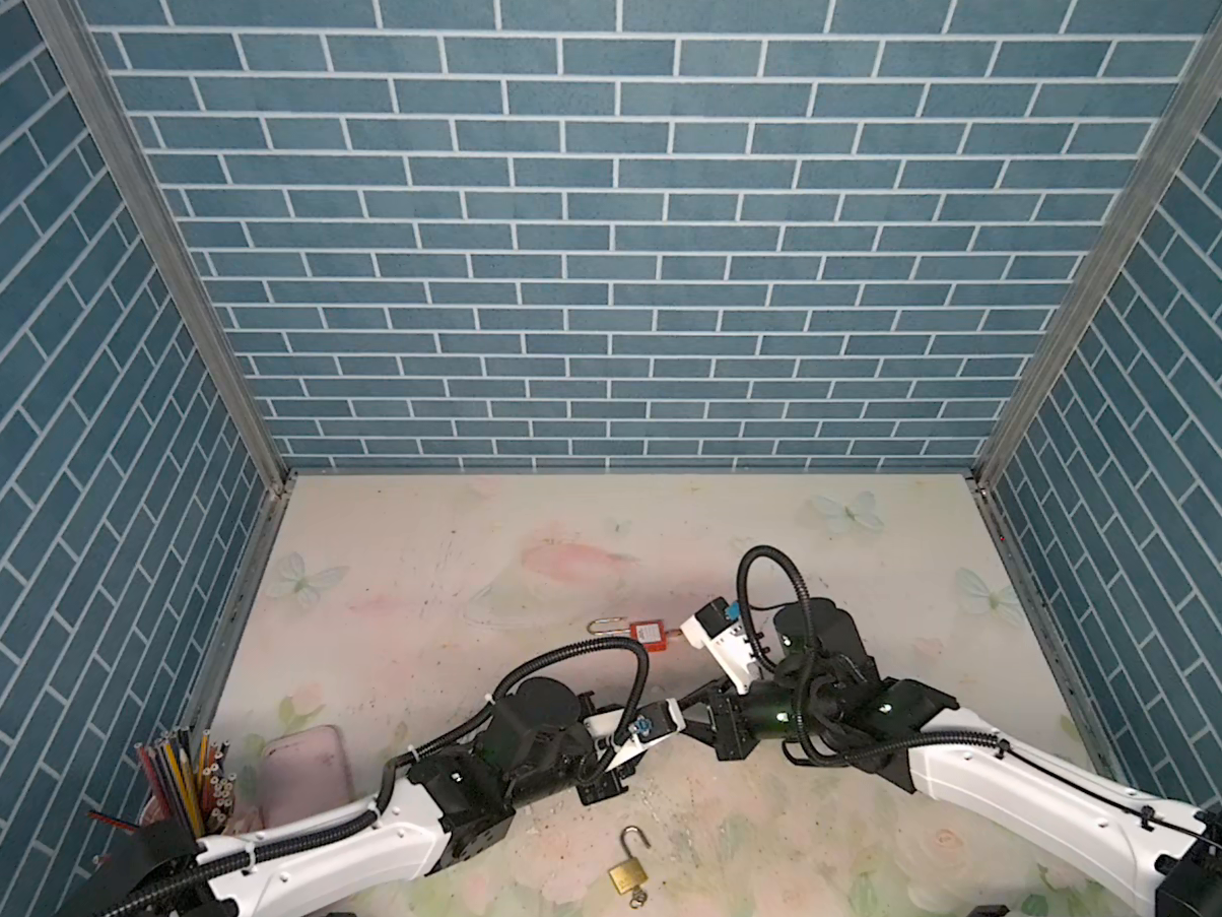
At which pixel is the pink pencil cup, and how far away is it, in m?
(186, 765), 0.765 m
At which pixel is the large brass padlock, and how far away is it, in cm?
(629, 876), 84.2 cm
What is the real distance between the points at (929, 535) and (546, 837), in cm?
74.3
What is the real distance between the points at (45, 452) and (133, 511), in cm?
16.0
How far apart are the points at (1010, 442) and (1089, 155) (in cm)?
44.7
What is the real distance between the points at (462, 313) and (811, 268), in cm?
47.9
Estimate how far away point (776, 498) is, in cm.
124.1
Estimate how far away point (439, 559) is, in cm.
112.5
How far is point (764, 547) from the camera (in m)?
0.648
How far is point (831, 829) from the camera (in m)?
0.870
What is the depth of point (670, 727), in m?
0.674
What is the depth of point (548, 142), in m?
0.866
